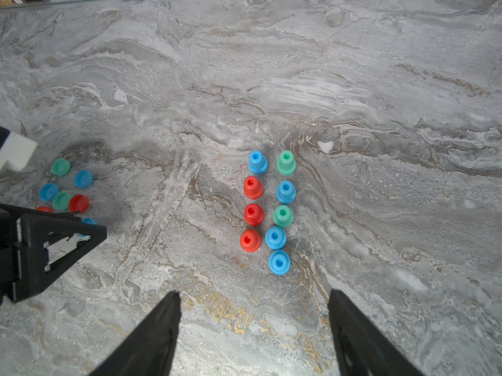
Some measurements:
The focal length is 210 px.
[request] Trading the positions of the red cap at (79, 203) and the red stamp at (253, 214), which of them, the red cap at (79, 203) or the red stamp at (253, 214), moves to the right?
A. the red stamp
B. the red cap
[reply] B. the red cap
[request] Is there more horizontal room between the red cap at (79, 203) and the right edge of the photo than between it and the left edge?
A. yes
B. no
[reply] A. yes
